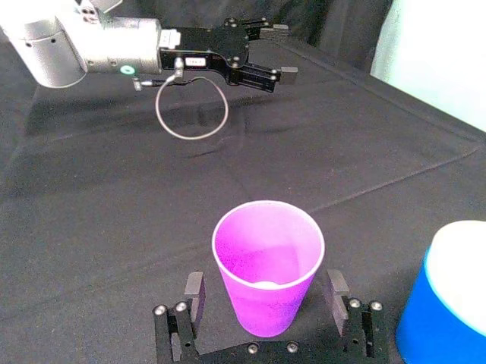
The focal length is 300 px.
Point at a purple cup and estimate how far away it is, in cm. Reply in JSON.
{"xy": [267, 242], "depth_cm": 21.5}
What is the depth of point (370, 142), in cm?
39.4
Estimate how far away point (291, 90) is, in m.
0.52
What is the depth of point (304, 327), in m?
0.21
